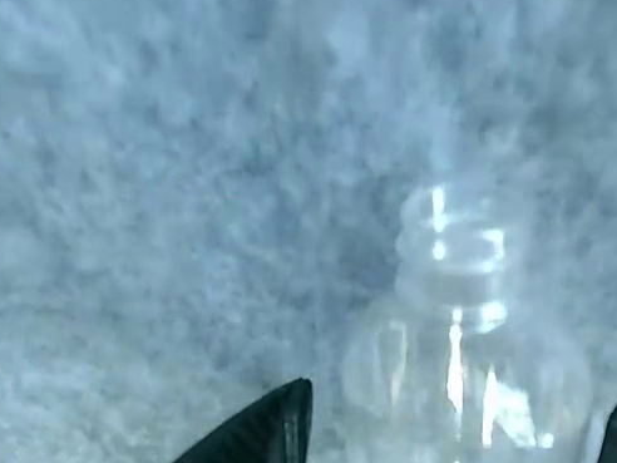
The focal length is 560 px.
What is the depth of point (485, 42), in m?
0.087
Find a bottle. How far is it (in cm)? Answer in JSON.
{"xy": [469, 399], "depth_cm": 11.7}
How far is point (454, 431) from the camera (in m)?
0.122
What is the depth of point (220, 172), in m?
0.100
